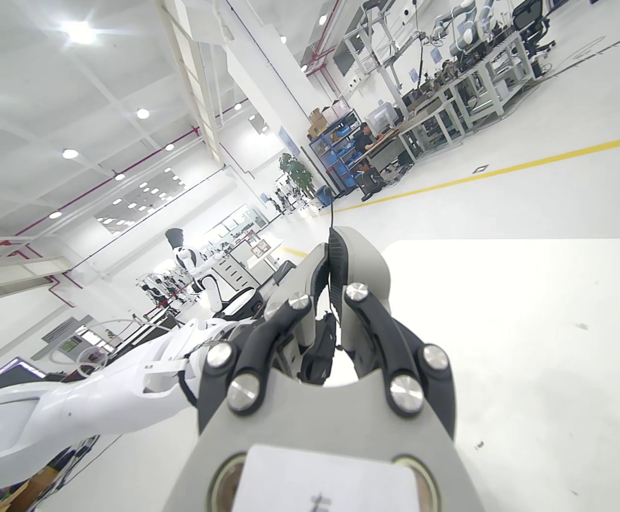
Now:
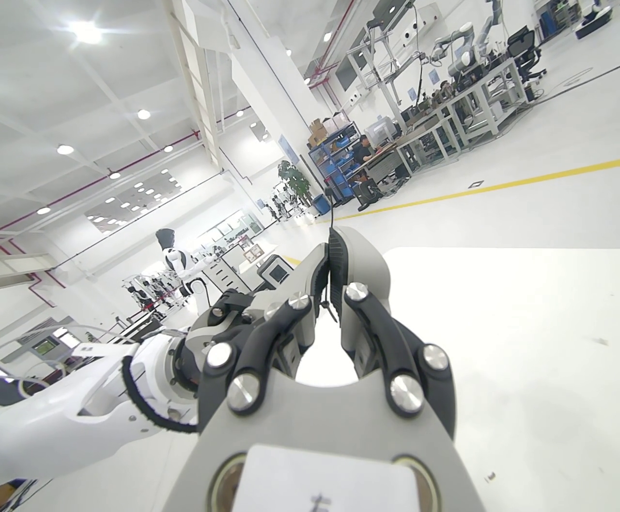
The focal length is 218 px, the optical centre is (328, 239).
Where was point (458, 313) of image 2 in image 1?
[457, 304]
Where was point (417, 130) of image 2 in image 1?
[419, 115]
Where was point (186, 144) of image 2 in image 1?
[186, 141]
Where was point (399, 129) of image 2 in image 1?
[401, 115]
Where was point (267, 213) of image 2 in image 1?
[271, 206]
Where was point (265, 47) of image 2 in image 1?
[259, 36]
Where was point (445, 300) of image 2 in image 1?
[445, 292]
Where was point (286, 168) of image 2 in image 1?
[287, 161]
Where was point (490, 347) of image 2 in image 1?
[485, 336]
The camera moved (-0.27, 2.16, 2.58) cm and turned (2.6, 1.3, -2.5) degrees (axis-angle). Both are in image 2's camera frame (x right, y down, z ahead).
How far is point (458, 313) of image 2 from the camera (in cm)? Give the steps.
In image 1: (457, 304)
Lens distortion: small
Without the rotation = (457, 304) rotated by (-2.6, -1.3, 2.5) degrees = (449, 320)
Shift in x = 449 - 458 = -9 px, too small to triangulate
Depth by eye ≈ 40.5 cm
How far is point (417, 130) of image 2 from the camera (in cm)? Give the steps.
In image 1: (419, 115)
Lens distortion: small
Without the rotation = (419, 115) rotated by (-2.6, -1.3, 2.5) degrees = (416, 133)
Shift in y = 133 - 130 = 3 px, too small to triangulate
Depth by eye ≈ 366.8 cm
